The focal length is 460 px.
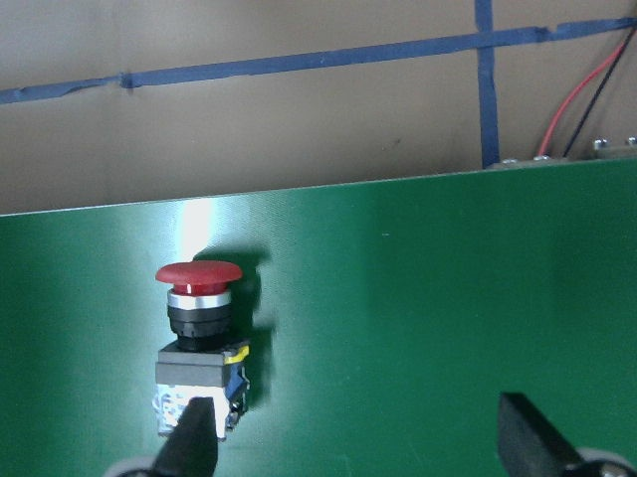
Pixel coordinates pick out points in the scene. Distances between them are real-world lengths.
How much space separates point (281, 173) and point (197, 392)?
0.490 feet

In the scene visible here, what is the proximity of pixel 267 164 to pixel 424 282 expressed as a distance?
0.138 metres

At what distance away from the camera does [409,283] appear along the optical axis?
0.220 meters

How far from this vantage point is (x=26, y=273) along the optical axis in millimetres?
253

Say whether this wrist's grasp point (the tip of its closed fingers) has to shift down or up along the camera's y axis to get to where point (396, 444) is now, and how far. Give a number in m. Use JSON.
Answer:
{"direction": "down", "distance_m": 0.040}

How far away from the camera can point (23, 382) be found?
25.4cm

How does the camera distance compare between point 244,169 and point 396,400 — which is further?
point 244,169

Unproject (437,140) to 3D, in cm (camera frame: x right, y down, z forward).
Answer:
(7.2, -6.1, 28.6)

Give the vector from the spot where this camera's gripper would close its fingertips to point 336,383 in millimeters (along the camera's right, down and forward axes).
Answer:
(-4, 13, 65)

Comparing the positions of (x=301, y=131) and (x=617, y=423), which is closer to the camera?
(x=617, y=423)

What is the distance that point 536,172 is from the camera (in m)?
0.209

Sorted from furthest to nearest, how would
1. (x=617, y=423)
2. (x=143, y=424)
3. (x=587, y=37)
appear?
(x=587, y=37)
(x=143, y=424)
(x=617, y=423)

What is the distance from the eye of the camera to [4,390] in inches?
10.13

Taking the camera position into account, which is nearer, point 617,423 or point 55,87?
point 617,423

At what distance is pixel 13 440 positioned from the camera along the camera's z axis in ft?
0.835

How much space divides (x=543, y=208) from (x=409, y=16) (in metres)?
0.155

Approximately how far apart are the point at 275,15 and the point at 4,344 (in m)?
0.257

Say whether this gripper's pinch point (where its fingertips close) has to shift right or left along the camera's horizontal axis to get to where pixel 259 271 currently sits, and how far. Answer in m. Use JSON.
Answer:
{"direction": "left", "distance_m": 0.042}

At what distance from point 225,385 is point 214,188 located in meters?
0.145

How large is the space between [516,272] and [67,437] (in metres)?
0.246

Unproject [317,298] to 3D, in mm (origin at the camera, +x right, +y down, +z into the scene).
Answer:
(-2, 30, 228)

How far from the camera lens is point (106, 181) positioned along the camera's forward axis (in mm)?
322

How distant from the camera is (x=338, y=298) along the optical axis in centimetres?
22.6

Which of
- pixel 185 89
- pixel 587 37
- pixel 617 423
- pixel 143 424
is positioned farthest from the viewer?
pixel 185 89

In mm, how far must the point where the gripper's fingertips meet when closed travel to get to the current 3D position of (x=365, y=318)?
67

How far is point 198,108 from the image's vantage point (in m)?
0.311

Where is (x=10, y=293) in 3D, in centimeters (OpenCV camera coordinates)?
(-17.2, 3.1, 25.6)
